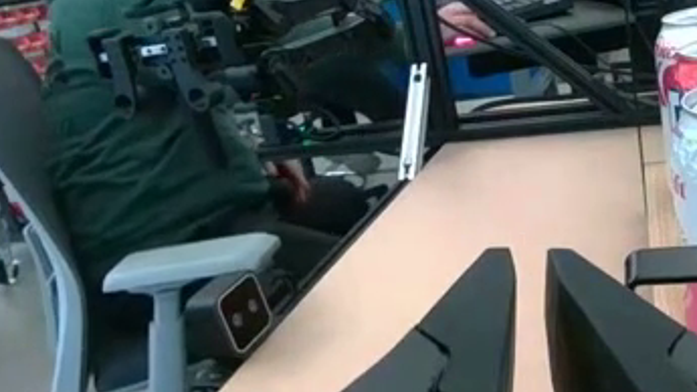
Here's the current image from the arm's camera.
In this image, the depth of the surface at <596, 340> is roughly 2.9 inches.
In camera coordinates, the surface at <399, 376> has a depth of 2.6 inches.
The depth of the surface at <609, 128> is 28.4 inches.
